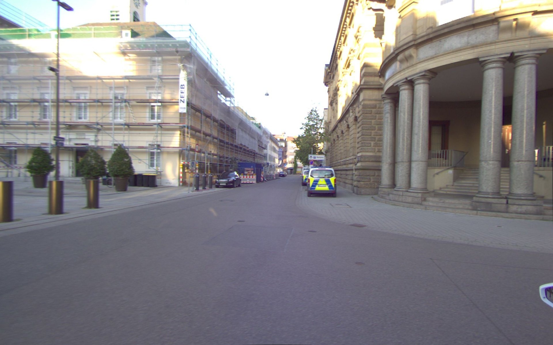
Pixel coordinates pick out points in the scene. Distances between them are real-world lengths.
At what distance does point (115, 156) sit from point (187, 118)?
33.7 ft

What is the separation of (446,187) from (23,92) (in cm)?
3567

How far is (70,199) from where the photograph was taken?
41.2 feet

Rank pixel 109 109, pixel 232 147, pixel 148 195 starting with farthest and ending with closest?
pixel 232 147
pixel 109 109
pixel 148 195

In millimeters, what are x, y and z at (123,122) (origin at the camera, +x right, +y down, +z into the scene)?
(-13780, -4466, 25109)

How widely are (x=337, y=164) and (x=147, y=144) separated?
66.2 feet

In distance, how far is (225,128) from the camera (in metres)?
41.9

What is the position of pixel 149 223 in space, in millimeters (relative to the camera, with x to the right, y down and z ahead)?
(-3442, 1249, 7538)

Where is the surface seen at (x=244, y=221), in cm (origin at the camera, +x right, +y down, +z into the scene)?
(-101, 136, 856)

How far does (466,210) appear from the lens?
36.3ft

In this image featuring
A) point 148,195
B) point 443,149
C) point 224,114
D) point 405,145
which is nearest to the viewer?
point 405,145

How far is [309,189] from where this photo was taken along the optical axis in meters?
18.1

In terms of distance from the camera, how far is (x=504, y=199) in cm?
1075

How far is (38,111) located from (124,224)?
27.9m

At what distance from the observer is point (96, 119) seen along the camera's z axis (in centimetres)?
2621

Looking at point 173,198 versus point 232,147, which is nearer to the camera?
point 173,198

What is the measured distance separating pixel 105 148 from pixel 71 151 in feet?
11.3

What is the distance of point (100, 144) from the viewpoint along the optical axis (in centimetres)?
2525

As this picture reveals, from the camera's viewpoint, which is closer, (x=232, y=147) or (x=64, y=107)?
(x=64, y=107)

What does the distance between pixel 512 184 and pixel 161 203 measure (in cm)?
1380

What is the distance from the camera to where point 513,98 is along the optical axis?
10.7 metres

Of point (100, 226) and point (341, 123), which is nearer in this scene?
point (100, 226)

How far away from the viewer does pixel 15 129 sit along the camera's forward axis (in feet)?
88.1
